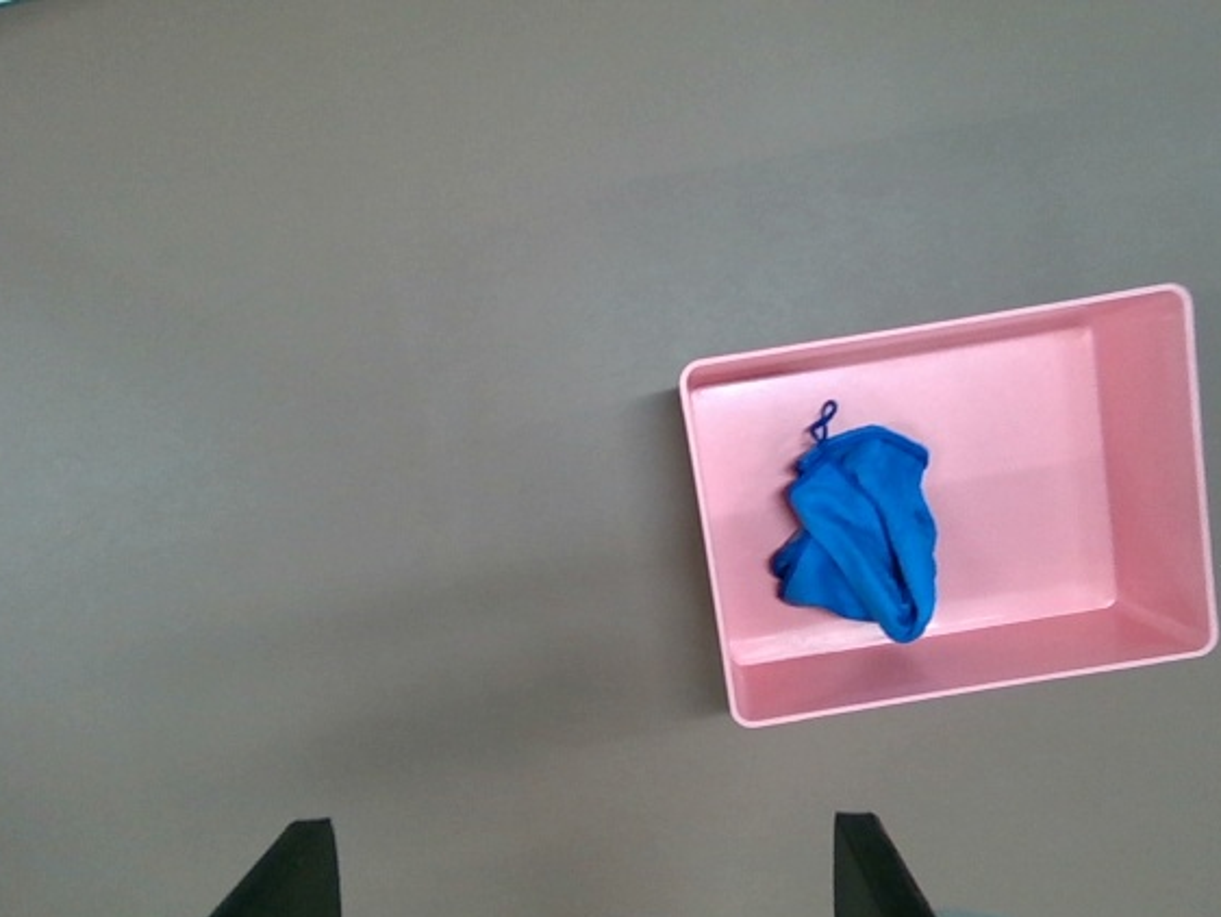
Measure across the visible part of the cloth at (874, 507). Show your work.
True span ≈ 13.4 cm
Edge pixels: (840, 612), (899, 435)
Span in the image = √((899 - 840)² + (612 - 435)²) = 187 px
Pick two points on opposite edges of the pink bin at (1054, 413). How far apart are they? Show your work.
True span ≈ 32.9 cm
Edge pixels: (707, 546), (1202, 467)
Span in the image = √((1202 - 707)² + (546 - 467)²) = 501 px
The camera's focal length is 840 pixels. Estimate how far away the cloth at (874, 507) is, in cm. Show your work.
Distance = focal length × true span / span in the image = 840 × 13.4 / 187 = 60.2 cm
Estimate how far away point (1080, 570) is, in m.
0.632
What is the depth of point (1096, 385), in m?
0.612
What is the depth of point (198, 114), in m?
0.599
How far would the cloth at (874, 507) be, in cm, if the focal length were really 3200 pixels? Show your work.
Distance = focal length × true span / span in the image = 3200 × 13.4 / 187 = 229.3 cm
